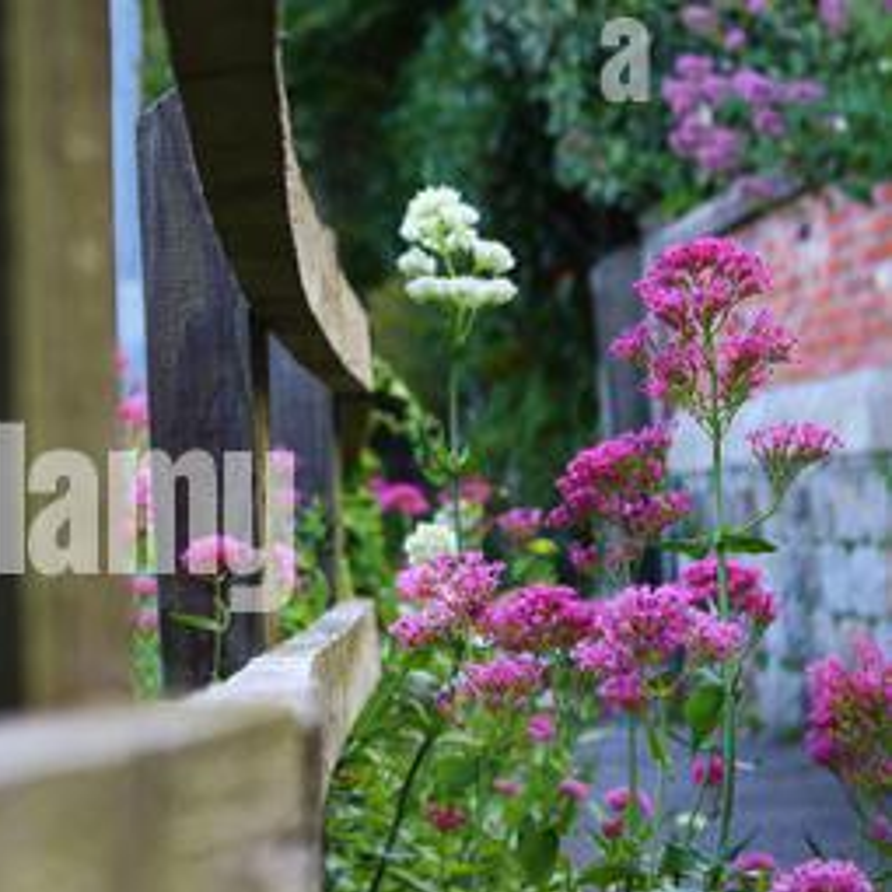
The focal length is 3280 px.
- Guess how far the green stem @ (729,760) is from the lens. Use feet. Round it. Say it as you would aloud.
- Six feet
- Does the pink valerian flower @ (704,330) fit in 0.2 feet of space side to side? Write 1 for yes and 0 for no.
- 0
